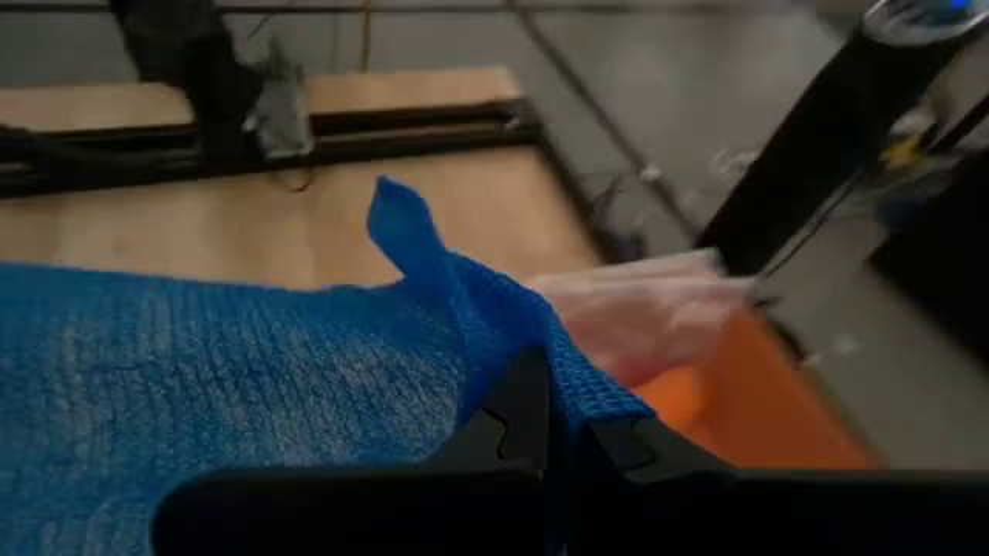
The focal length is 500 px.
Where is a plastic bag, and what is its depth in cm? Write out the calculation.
Location: (643, 311)
Opposite edges: (638, 262), (655, 375)
Apparent size = √((655 - 638)² + (375 - 262)²) = 114 px
Actual size ≈ 9.1 cm
Depth = focal length · actual size / apparent size = 500 · 9.1 / 114 = 39.9 cm
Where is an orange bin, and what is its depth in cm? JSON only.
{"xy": [739, 402], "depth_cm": 39.4}
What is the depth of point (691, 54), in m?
2.765
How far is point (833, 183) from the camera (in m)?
0.798
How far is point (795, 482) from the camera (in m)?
0.035
